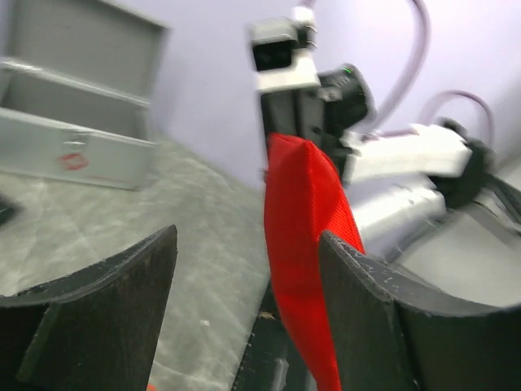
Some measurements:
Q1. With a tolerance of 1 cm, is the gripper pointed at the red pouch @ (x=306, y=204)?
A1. no

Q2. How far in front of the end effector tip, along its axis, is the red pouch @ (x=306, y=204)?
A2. ~0.6 in

